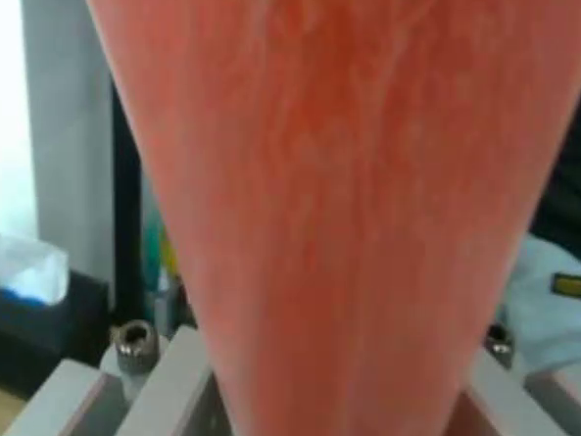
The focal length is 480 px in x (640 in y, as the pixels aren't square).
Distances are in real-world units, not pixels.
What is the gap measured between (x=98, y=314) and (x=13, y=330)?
0.110 metres

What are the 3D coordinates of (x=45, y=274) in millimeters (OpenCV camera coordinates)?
(-323, 56, 594)

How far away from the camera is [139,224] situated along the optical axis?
0.856 meters

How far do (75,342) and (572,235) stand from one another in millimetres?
740

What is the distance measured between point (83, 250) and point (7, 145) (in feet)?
0.729

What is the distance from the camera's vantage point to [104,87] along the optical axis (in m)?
0.810

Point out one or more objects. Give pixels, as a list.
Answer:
- cup [356,144]

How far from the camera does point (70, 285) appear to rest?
25.76 inches

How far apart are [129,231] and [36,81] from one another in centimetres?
26.8

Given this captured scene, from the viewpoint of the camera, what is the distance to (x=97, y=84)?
0.790 metres

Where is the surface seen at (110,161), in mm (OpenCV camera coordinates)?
(-344, -81, 870)

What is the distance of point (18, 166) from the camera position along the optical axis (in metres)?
0.681

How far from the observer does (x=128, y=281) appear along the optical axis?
88.1 centimetres

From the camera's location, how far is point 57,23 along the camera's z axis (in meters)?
0.670

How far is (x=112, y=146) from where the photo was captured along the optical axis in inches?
31.02
